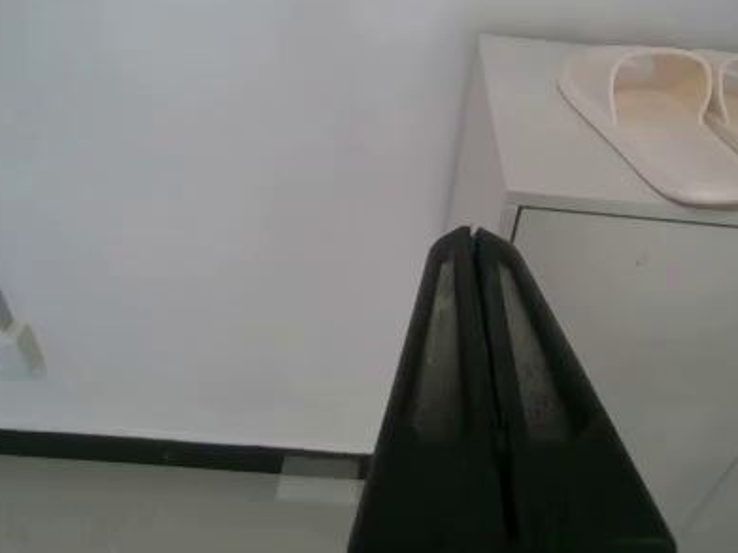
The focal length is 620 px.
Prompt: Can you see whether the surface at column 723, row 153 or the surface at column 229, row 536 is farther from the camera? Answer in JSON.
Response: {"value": "surface at column 229, row 536"}

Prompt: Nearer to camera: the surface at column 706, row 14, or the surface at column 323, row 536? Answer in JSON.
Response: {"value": "surface at column 706, row 14"}

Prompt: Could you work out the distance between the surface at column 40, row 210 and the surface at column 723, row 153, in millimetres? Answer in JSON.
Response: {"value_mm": 750}

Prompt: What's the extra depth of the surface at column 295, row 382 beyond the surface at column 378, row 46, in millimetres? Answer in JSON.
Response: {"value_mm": 326}

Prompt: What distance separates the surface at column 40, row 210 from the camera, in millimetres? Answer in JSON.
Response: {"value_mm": 786}

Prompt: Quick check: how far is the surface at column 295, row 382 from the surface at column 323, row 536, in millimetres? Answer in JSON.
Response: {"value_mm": 283}

